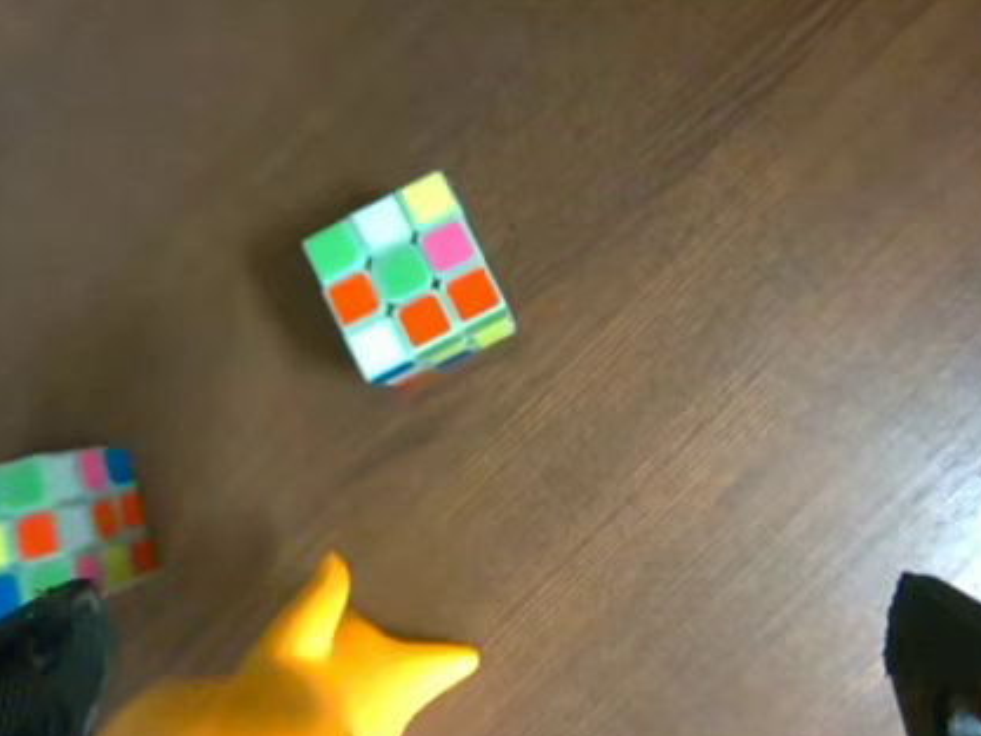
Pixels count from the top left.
Along the approach axis only, how far from the fingertips to the multicoloured plastic puzzle cube near (419, 309)? -> 17.4 cm
What is the lateral distance, with direction, from the gripper tips to the multicoloured plastic puzzle cube near (419, 309)? -> 2.1 cm to the left
